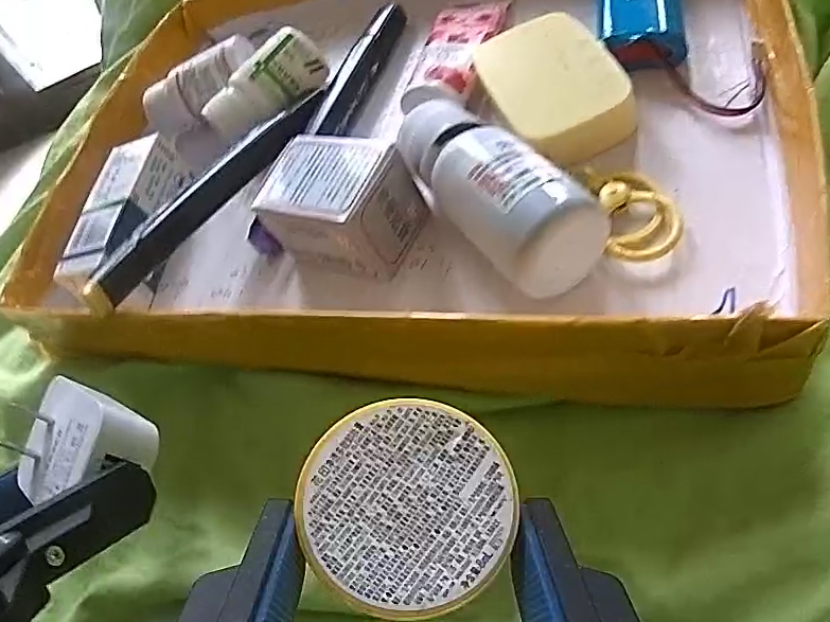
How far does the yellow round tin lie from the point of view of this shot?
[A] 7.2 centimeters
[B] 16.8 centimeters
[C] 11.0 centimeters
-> C
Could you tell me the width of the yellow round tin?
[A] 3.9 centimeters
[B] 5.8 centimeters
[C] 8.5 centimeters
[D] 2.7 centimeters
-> A
